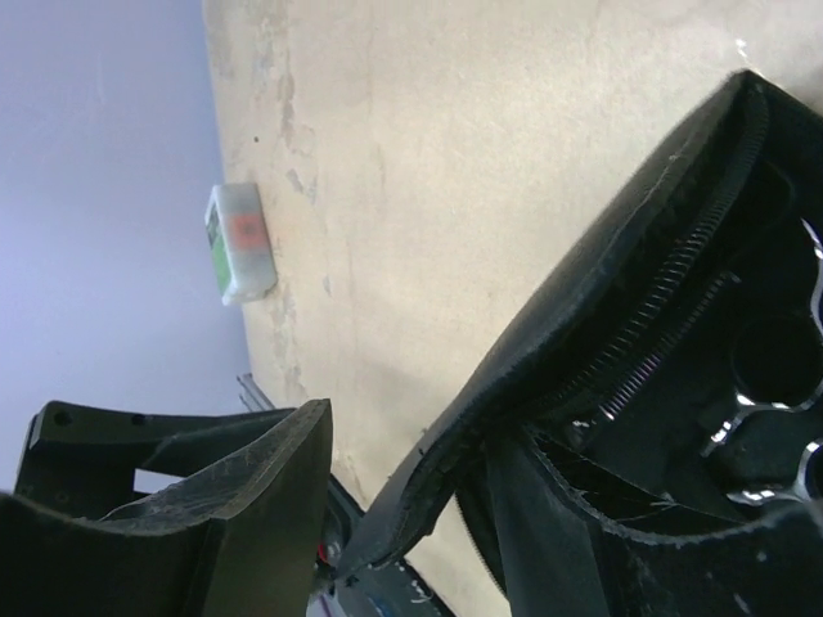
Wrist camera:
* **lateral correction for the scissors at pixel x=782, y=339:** Right 9.0 cm
